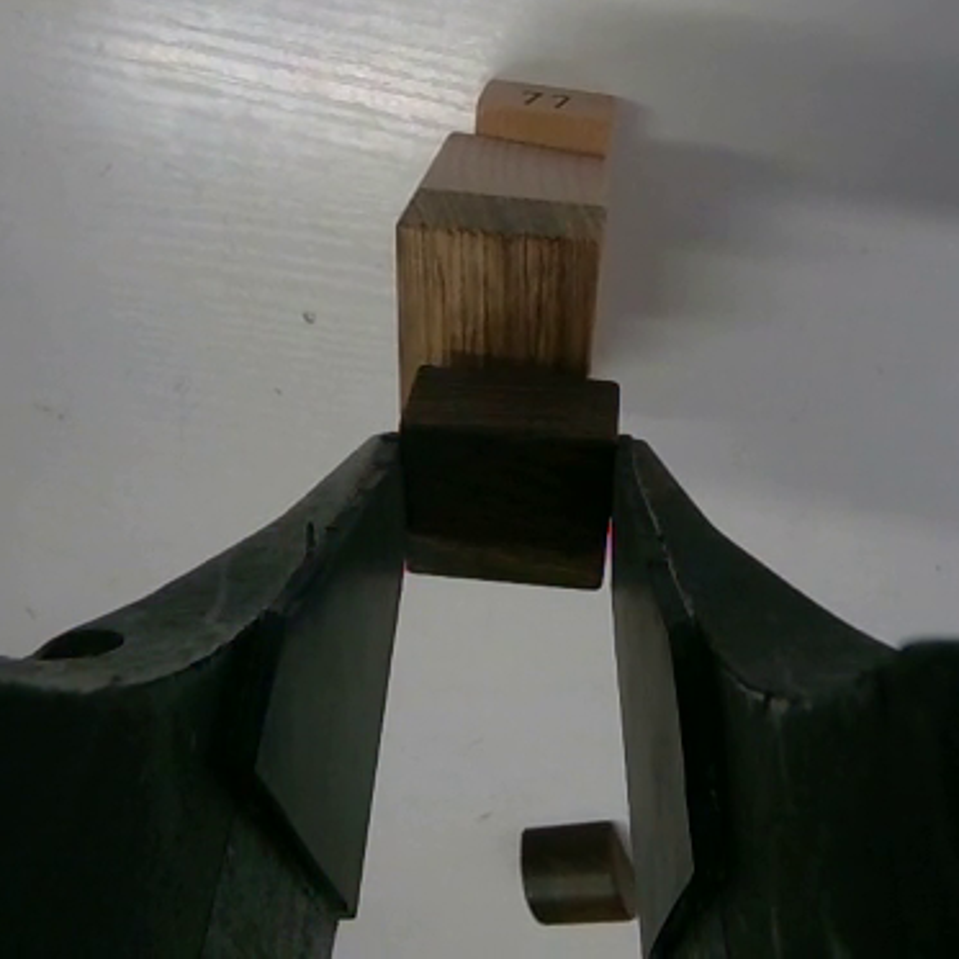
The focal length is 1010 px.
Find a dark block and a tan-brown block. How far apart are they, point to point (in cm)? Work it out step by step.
Dark block: at (505, 446), depth ≈ 14.1 cm
Tan-brown block: at (551, 116), depth ≈ 17.9 cm
Offset across the image ≈ 5.4 cm
Depth offset = 17.9 - 14.1 = 3.8 cm
Total distance = sqrt(offset across the image^2 + depth offset^2) = sqrt(5.4^2 + 3.8^2) = 6.6 cm
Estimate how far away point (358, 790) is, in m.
0.115
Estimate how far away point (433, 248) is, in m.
0.145
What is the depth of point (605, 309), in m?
0.215
